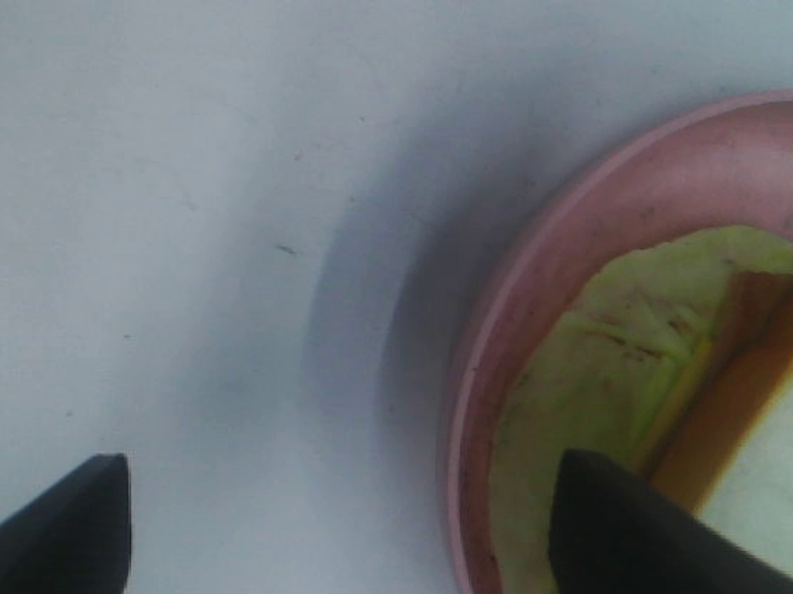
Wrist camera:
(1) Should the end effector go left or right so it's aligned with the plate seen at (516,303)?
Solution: Right
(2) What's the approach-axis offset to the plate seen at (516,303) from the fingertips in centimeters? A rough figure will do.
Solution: 10 cm
